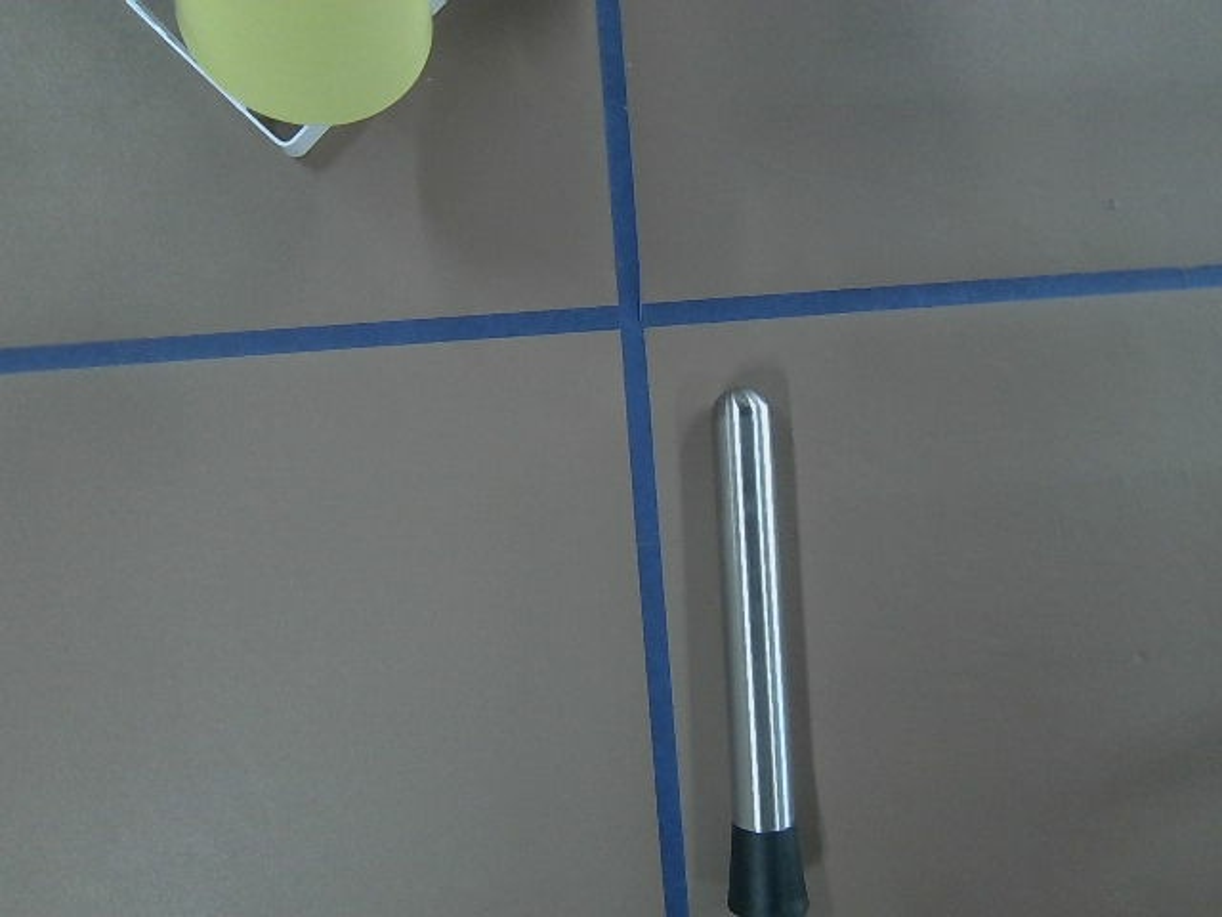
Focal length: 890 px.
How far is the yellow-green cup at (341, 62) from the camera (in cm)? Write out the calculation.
Real span ≈ 6.7 cm
Edge pixels: (199, 62), (424, 62)
Span in the image = 424 − 199 = 225 px
Depth = focal length × real span ÷ span in the image = 890 × 6.7 ÷ 225 = 26.5 cm
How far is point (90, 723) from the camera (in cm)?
35.7
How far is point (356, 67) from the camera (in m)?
0.27
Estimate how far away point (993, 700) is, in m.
0.38
